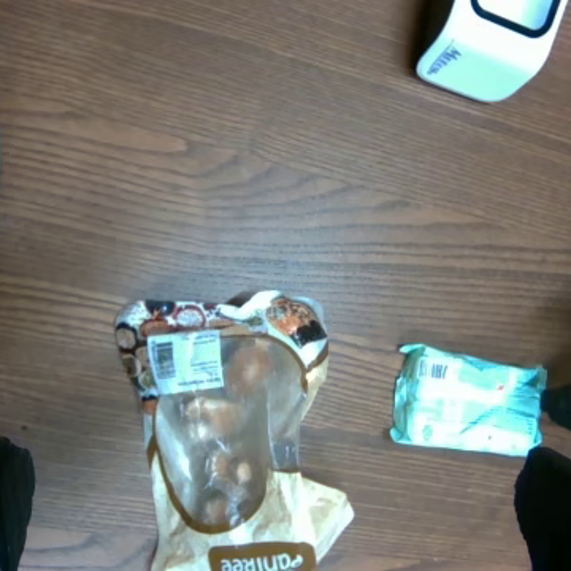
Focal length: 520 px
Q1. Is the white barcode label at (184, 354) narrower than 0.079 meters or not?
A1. yes

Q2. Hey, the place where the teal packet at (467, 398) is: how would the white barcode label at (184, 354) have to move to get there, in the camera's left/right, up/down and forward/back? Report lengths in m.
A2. right by 0.208 meters, then down by 0.042 meters, then forward by 0.055 meters

